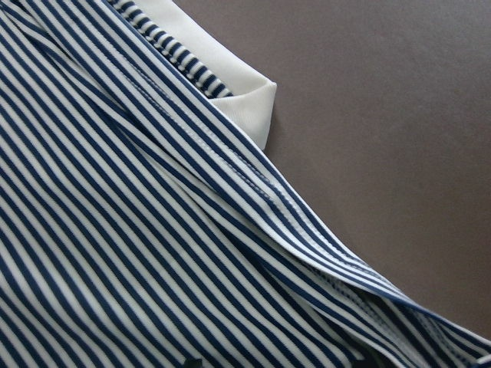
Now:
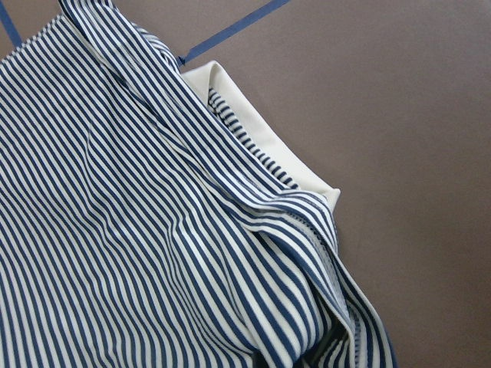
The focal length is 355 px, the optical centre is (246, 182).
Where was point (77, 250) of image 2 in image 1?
out of view
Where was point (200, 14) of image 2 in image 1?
out of view
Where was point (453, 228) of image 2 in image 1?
out of view
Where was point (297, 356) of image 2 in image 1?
out of view
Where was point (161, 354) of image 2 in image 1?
out of view
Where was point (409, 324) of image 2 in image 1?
out of view
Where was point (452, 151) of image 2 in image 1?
out of view
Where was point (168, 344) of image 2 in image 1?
out of view
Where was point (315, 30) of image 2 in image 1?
out of view
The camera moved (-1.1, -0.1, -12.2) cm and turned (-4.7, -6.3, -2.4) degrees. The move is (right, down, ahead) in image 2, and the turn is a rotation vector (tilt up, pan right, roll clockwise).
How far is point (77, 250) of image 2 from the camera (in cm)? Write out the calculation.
Same point in image 1: out of view, so can't triangulate
Estimated depth ≈ 28.3 cm
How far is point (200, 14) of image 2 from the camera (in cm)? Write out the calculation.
Same point in image 1: out of view, so can't triangulate
Estimated depth ≈ 34.1 cm
